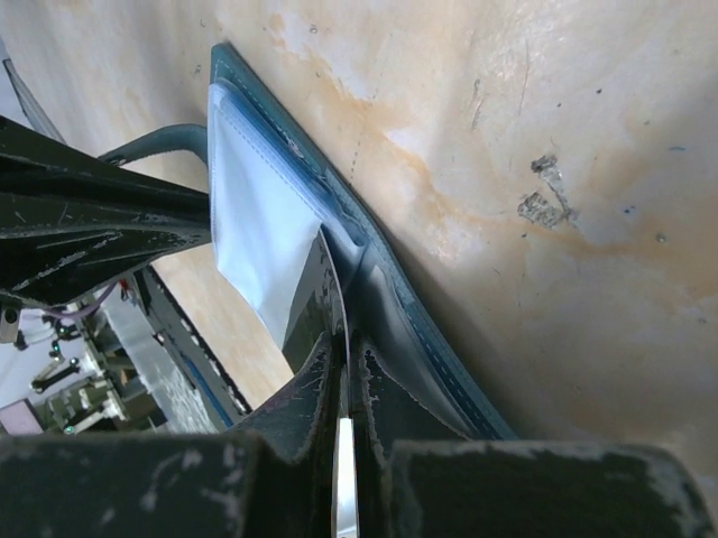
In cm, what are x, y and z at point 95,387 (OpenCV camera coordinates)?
(-179.7, 80.8, 329.8)

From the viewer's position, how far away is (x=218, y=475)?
32mm

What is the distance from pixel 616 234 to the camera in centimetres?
7.5

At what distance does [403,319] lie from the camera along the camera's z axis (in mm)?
123

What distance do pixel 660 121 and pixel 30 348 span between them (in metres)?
4.15

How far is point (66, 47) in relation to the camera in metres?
0.32

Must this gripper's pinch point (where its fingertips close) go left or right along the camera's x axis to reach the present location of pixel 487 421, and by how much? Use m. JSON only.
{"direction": "right", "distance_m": 0.033}

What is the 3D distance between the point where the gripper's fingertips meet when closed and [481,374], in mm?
46

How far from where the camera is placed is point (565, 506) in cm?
3.1

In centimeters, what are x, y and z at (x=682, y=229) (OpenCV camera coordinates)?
(4.6, -0.6, 6.8)

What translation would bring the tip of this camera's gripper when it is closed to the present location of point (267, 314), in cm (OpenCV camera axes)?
(-3.3, -0.4, 4.3)

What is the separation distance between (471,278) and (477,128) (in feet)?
0.11

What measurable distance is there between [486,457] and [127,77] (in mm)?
267

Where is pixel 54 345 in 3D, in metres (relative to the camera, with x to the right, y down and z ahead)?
(-1.895, 0.478, 3.003)

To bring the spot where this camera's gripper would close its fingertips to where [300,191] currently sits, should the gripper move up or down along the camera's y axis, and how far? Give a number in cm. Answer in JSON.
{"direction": "up", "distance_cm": 4.3}

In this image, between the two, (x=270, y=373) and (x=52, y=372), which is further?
(x=52, y=372)

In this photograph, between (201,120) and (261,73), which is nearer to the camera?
(261,73)

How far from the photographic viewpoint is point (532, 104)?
7.8 cm

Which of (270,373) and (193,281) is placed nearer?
(270,373)

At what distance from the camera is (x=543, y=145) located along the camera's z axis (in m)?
0.08

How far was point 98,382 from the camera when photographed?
329.3 cm

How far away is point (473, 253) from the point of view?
10.2cm

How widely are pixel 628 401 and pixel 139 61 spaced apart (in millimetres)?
228

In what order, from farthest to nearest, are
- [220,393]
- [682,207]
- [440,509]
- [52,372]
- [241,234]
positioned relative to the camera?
[52,372], [220,393], [241,234], [682,207], [440,509]

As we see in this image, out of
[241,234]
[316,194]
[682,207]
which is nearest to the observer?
[682,207]

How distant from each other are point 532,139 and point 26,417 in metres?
4.30

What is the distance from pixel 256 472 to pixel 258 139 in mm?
120
